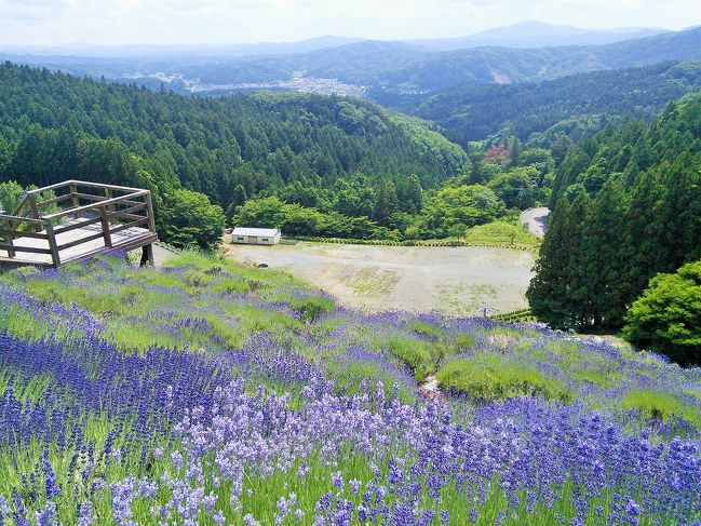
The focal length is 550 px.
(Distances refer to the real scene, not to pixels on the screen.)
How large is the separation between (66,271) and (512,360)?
958cm

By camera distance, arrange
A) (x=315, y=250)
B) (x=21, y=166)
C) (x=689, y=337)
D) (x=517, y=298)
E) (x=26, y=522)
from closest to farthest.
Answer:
(x=26, y=522), (x=689, y=337), (x=517, y=298), (x=315, y=250), (x=21, y=166)

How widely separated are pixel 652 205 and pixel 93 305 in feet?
77.4

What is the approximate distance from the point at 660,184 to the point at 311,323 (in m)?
20.6

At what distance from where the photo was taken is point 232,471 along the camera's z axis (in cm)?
365

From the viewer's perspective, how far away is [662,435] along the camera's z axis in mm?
6352

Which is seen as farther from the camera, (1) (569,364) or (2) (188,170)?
(2) (188,170)

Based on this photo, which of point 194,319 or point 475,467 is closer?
point 475,467

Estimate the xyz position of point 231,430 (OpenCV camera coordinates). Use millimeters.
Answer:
(-902, 1271, 4208)

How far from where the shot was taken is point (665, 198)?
79.5ft

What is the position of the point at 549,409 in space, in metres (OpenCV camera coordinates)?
(2.33, 1.72, 6.50)

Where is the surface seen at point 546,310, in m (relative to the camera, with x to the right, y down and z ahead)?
(9.50, 2.31, 26.93)

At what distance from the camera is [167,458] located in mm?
4142

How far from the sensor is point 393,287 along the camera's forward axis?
35.7 metres

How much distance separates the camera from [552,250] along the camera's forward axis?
27.1m

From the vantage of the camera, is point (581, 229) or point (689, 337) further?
point (581, 229)

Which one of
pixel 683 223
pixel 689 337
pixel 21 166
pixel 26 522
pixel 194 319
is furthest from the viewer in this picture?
pixel 21 166

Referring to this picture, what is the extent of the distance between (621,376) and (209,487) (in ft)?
26.3

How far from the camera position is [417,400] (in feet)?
22.7

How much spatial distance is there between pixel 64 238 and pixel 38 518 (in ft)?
46.3

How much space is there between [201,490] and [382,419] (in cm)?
207

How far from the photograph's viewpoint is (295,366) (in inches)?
268

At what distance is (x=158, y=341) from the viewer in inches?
286
